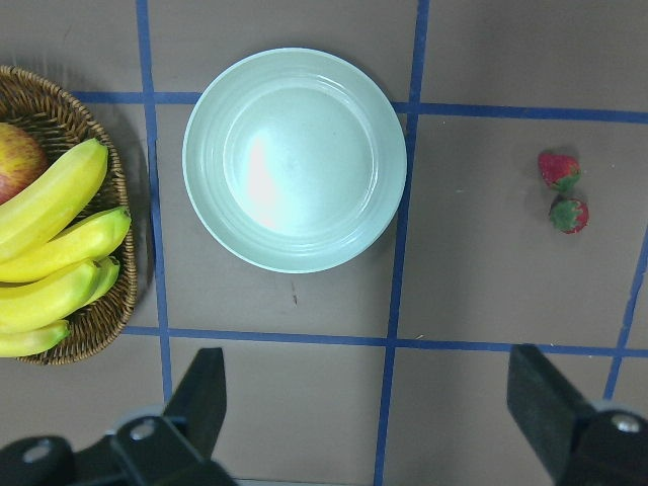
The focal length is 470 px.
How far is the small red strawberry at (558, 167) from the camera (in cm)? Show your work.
Real size ≈ 3.0 cm
Edges: (556, 189), (560, 155)
Size in the image = √((560 − 556)² + (189 − 155)²) = 34 px
Distance = focal length × real size / size in the image = 470 × 3.0 / 34 = 41.5 cm
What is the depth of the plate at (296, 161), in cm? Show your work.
Real size ≈ 19.5 cm
Edges: (281, 49), (306, 271)
Size in the image = √((306 − 281)² + (271 − 49)²) = 223 px
Distance = focal length × real size / size in the image = 470 × 19.5 / 223 = 41.1 cm
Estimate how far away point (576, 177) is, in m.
0.411
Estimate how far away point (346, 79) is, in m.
0.402
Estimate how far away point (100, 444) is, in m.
0.102
